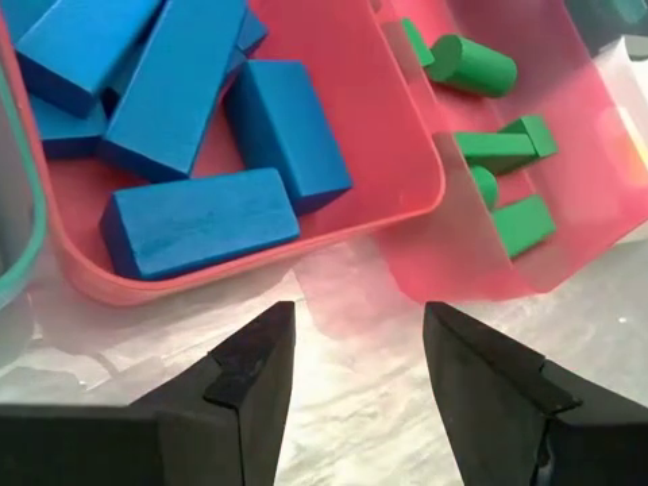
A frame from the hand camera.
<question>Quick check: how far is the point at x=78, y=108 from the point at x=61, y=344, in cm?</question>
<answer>7.8</answer>
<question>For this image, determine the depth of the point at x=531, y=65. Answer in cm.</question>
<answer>30.9</answer>
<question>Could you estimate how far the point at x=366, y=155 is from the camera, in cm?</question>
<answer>18.2</answer>
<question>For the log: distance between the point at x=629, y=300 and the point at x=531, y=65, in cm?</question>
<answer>21.0</answer>
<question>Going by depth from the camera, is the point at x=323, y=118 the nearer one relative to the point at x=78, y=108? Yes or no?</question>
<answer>No</answer>
